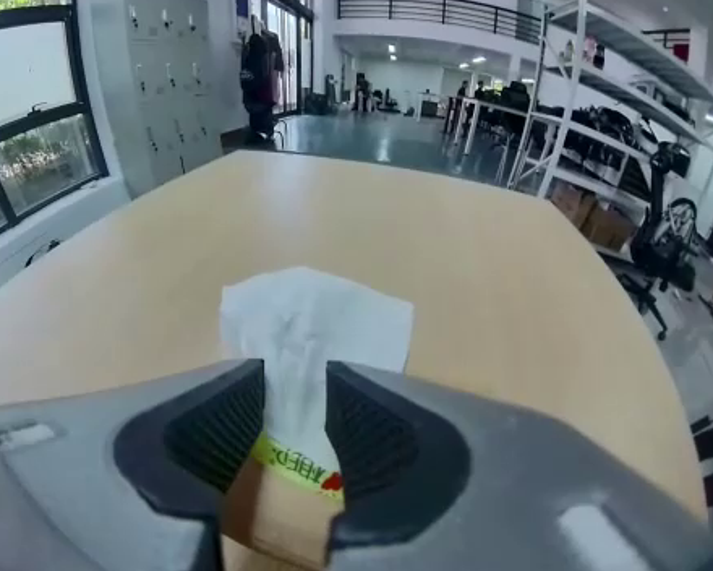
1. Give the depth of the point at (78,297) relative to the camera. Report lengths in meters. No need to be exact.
Around 0.19 meters
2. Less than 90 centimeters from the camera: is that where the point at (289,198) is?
Yep
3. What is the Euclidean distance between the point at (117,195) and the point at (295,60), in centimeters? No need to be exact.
Around 468 centimeters
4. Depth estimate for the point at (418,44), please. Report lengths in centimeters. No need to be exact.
Around 371 centimeters
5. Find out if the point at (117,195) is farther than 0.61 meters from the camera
Yep
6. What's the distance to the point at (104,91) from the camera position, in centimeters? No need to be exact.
Around 79 centimeters
